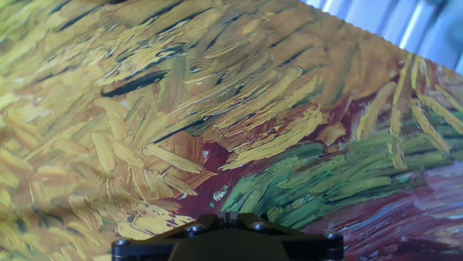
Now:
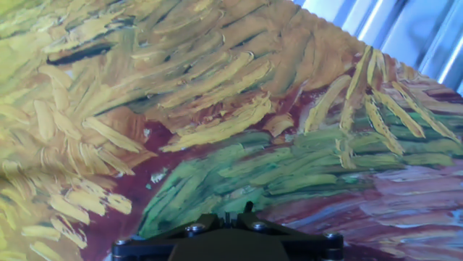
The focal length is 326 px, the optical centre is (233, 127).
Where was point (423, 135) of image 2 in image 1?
out of view
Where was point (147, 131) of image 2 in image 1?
[206, 152]
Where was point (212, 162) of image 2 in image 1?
[270, 175]
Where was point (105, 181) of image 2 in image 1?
[170, 204]
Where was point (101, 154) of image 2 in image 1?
[166, 179]
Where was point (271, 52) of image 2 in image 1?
[319, 66]
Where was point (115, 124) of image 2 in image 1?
[176, 148]
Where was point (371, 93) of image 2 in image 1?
[416, 97]
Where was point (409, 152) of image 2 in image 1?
[455, 148]
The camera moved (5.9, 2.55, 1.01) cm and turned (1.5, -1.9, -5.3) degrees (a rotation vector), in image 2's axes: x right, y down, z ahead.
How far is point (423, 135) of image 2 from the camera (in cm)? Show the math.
Same point in image 1: out of view, so can't triangulate
Depth ~ 28.7 cm
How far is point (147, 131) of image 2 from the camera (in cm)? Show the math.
Same point in image 1: (206, 152)
Lens distortion: small
Corrected for the turn = (206, 152) rotated by (-1.5, 1.9, 5.3) degrees = (214, 158)
Parallax in x = 214 - 147 = 67 px
Pixels from centre = 214 - 233 = -19 px
Depth = (focal length * move right - pixels from centre * move ahead) / parallax = (326 * 5.9 - (-19) * 1.01) / 67 = (1923.4 - (-19.19)) / 67 = 1942.59 / 67 = 29.0 cm
